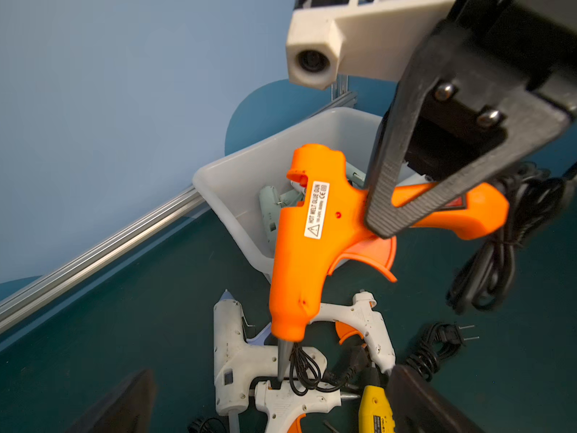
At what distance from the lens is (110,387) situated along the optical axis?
0.999 ft

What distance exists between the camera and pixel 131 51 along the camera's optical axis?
1.208 feet

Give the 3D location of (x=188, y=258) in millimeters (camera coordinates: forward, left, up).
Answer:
(449, 192, -76)

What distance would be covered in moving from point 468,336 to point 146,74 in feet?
1.930

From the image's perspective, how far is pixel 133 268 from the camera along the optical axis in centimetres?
44.6

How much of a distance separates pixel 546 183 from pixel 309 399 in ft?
0.879

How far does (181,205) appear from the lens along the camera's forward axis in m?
0.460

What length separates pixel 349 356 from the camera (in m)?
0.310

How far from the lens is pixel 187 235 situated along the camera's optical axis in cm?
49.2

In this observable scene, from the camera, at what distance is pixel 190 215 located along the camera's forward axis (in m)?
0.507

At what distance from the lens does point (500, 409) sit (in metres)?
0.262

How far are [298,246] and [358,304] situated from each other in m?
0.256

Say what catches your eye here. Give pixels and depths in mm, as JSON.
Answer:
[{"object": "pale green glue gun", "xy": [270, 210], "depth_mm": 444}]

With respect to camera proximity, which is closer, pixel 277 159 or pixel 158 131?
pixel 158 131

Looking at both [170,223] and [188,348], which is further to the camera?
[170,223]

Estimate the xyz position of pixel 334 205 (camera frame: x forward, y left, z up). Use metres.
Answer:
(0.118, -0.021, 0.004)

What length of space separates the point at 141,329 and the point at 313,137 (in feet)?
1.535

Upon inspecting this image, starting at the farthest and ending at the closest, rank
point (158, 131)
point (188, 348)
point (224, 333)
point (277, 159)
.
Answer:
point (277, 159) → point (158, 131) → point (188, 348) → point (224, 333)
